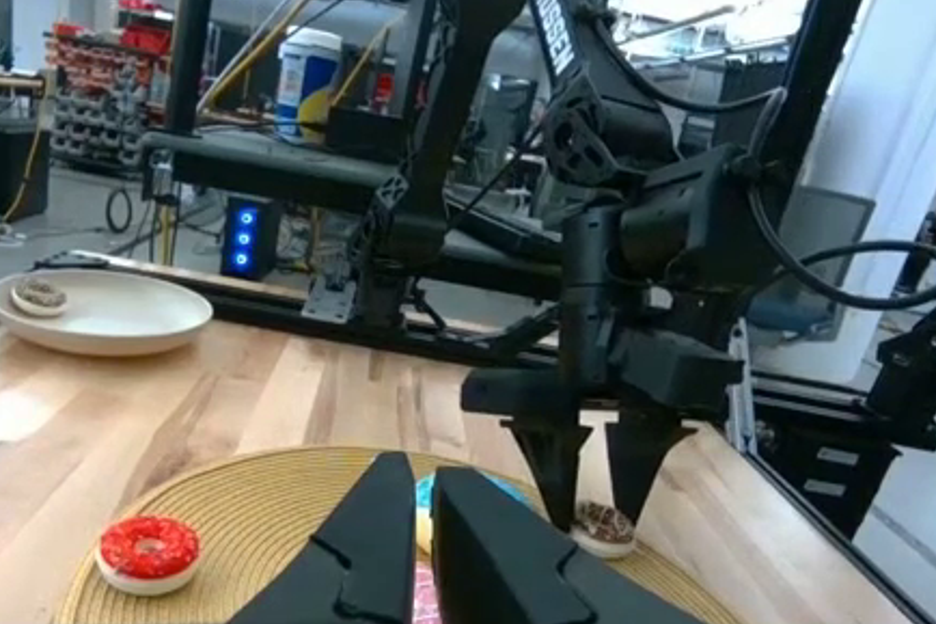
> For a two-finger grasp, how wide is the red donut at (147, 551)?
4.5 cm
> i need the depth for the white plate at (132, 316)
67.7 cm
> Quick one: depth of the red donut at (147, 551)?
33.1 cm
